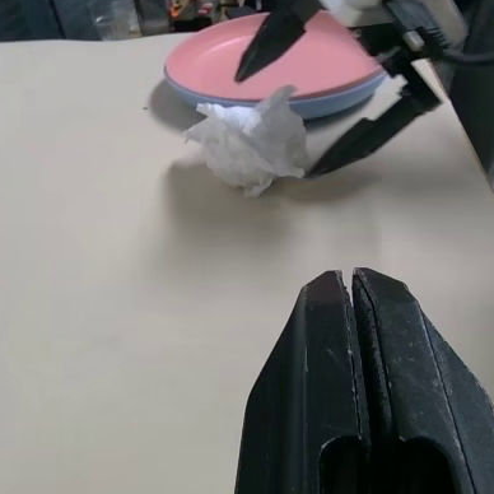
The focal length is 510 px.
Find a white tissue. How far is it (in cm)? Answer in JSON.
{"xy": [254, 147], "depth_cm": 28.6}
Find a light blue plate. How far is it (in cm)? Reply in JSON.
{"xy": [316, 111], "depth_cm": 36.6}
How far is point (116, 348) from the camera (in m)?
0.221
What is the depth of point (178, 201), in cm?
30.8
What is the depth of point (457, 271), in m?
0.255
